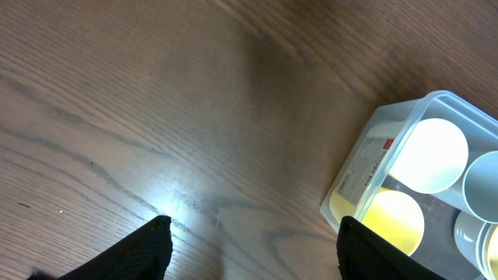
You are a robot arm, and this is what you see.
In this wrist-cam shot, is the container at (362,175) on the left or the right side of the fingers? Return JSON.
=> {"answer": "right"}
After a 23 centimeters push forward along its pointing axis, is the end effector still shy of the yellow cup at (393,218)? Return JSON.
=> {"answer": false}
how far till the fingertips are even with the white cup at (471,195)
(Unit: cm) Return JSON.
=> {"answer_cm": 14.2}
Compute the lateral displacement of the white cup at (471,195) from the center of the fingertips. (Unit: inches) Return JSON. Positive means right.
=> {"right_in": 9.2}
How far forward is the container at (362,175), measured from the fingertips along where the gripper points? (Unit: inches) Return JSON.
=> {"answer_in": 6.1}
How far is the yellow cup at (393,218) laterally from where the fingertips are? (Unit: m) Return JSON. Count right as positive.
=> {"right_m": 0.145}
